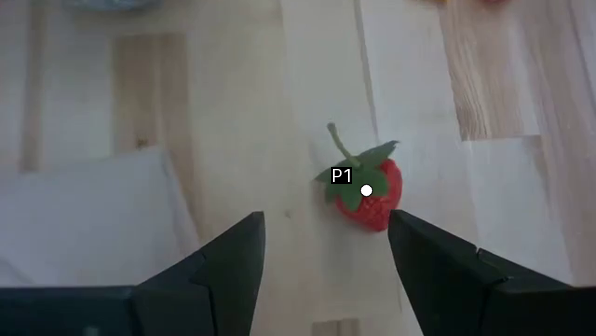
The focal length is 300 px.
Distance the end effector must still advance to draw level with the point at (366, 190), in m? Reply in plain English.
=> 0.03 meters in the pointing direction.
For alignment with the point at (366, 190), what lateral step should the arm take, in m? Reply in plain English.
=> Around 0.02 meters to the right.
